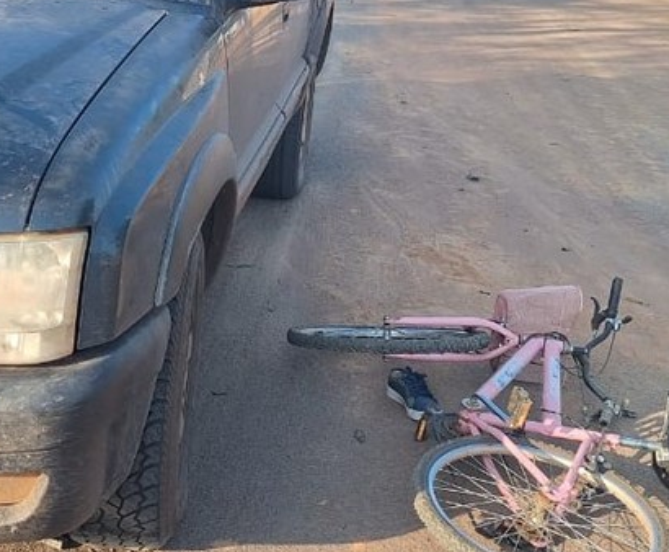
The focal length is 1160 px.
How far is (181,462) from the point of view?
10.3 ft

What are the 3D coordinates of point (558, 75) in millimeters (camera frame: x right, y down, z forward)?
(1977, -1757, 10492)

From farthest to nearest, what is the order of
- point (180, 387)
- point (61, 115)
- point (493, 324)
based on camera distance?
point (493, 324)
point (180, 387)
point (61, 115)

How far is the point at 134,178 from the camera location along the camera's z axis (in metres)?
2.36

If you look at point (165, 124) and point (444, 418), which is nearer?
point (165, 124)

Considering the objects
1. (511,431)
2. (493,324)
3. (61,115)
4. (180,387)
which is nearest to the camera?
(61,115)

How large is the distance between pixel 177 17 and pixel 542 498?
5.41 ft

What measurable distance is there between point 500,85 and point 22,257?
26.3ft

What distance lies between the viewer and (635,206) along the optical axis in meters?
6.65

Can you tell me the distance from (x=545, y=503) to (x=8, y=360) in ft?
5.47

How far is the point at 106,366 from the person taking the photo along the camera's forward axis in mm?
2232

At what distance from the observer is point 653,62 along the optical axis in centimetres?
1157

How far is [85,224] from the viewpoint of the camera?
2165 millimetres

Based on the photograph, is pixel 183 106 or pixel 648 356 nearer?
pixel 183 106

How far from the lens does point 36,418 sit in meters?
2.12

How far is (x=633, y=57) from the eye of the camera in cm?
1180

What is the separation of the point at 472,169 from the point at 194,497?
166 inches

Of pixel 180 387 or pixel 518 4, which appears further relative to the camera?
pixel 518 4

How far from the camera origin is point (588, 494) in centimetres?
333

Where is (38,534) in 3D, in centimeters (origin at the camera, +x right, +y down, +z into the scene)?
(-59, 52, 225)

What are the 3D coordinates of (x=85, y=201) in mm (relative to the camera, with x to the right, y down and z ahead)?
(-470, -139, 2178)

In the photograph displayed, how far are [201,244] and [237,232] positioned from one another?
244 cm

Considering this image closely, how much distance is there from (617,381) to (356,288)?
47.0 inches
